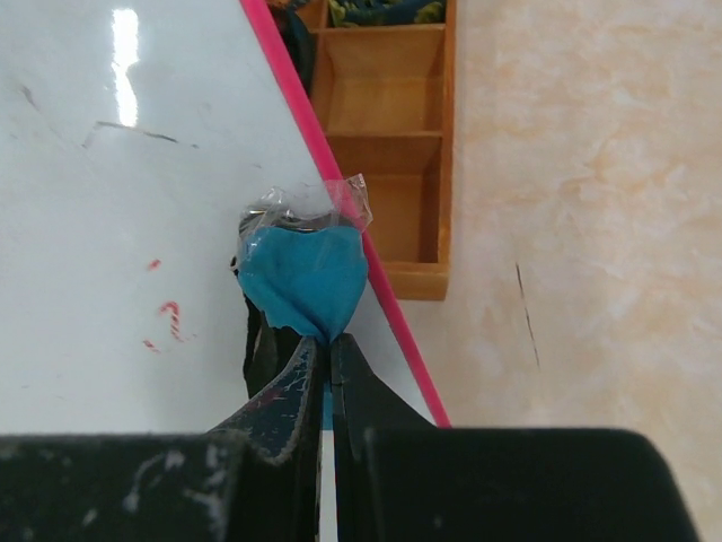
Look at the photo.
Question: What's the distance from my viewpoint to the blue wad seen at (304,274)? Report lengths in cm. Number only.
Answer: 13

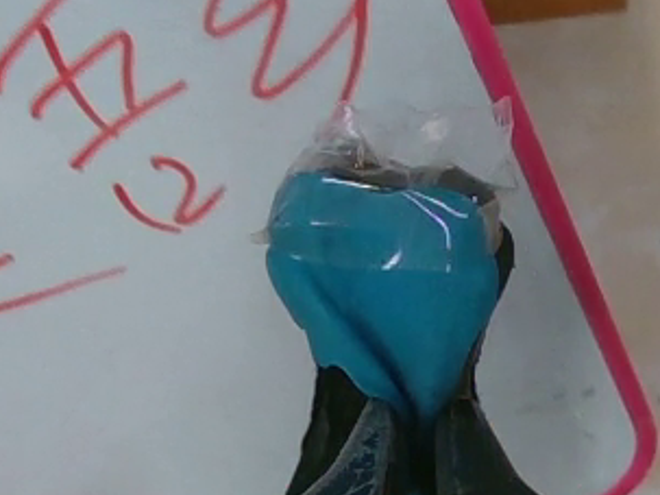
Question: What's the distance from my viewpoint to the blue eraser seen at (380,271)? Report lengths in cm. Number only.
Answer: 13

